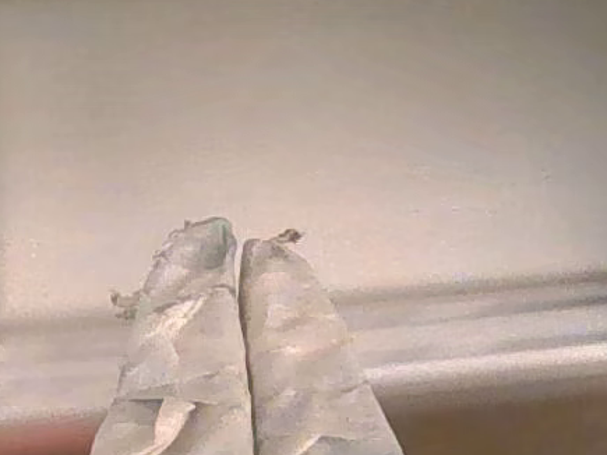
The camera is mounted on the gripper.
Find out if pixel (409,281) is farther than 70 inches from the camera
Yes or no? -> no
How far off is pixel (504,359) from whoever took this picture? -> 37.3 inches
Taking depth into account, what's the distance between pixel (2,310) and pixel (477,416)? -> 19.9 inches
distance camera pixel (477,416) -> 38.5 inches
